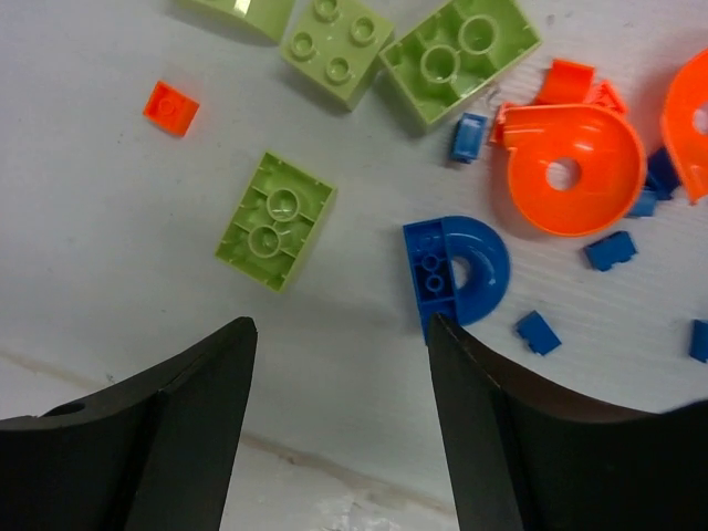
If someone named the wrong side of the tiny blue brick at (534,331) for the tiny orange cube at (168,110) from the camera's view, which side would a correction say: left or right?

left

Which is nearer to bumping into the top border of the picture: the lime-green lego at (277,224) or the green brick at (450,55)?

the green brick

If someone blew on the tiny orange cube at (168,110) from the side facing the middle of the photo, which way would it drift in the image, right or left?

left

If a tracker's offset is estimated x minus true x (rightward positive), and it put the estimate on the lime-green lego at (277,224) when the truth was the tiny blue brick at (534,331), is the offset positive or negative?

negative

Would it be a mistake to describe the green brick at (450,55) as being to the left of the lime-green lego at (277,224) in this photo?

yes

